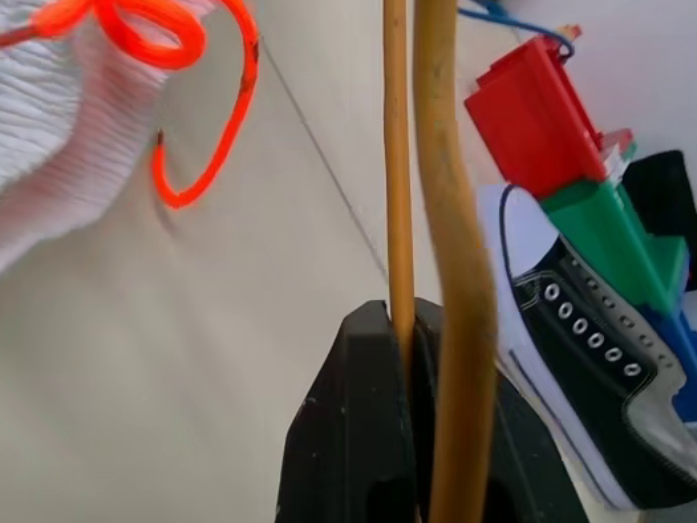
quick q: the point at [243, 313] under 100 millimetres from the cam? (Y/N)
N
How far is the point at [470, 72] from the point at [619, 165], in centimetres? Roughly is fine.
15
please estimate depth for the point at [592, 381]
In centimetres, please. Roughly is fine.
37
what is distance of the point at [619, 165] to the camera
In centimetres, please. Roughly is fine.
44
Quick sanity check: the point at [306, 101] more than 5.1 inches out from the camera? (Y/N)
Y
